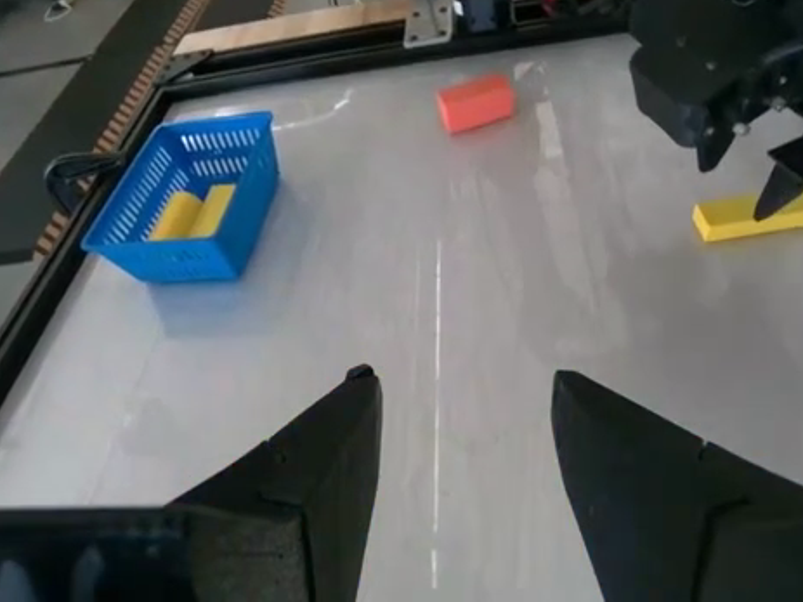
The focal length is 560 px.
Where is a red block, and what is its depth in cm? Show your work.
Pixel: (476, 101)
Edge pixels: (441, 113), (512, 91)
Size in the image = sqrt((512 - 441)^2 + (113 - 91)^2) = 74 px
Actual size ≈ 6.5 cm
Depth = focal length * actual size / size in the image = 560 * 6.5 / 74 = 49.2 cm
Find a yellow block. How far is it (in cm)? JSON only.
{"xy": [722, 217], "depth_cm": 36.9}
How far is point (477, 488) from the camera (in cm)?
30.1
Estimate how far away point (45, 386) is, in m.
0.41
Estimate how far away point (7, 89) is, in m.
2.75
